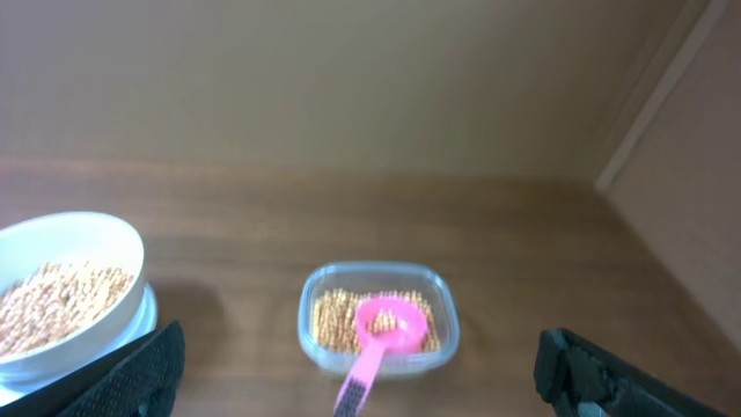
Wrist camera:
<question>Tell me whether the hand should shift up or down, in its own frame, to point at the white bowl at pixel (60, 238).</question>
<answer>down</answer>
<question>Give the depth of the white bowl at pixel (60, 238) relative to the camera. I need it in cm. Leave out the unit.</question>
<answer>40.0</answer>
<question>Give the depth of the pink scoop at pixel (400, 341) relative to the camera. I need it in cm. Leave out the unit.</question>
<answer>36.0</answer>
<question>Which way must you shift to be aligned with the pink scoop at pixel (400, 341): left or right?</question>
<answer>right</answer>
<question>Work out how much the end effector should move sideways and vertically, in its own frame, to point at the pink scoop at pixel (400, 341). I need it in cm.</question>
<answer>right by 3.1; down by 19.4</answer>
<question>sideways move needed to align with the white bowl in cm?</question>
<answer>left by 33.1</answer>
